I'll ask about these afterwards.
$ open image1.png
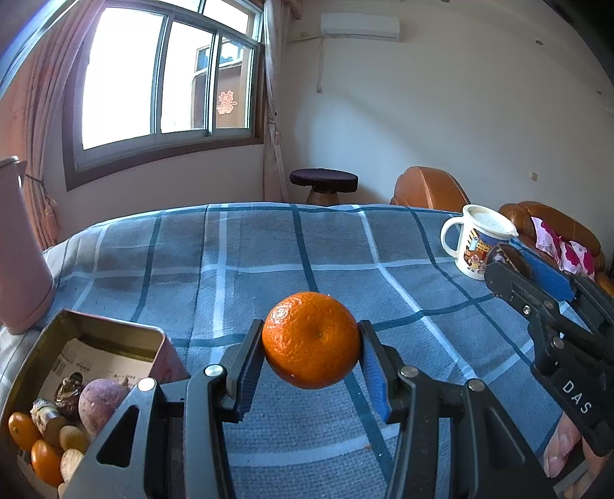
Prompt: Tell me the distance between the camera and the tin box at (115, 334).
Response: about 145 millimetres

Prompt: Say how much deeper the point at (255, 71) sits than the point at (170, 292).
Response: about 1393 millimetres

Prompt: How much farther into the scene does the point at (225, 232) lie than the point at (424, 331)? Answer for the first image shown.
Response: about 93 millimetres

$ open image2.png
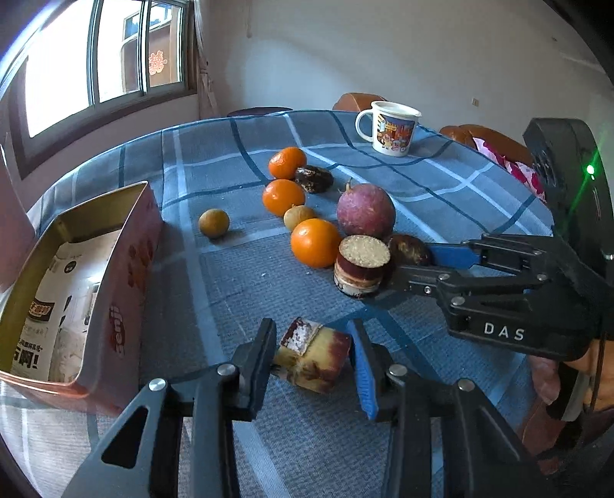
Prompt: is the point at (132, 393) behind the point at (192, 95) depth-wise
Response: nope

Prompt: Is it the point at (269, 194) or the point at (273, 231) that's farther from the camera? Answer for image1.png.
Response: the point at (269, 194)

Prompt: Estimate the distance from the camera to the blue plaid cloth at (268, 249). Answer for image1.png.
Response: about 303 millimetres

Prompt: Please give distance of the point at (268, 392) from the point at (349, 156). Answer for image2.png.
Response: about 372 millimetres

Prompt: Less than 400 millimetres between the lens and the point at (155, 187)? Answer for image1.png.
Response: nope

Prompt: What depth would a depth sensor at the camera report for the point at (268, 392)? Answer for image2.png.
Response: about 108 millimetres

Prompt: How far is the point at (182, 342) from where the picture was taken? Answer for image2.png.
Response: about 123 millimetres

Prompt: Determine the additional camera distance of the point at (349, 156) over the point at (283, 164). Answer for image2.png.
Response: about 108 millimetres

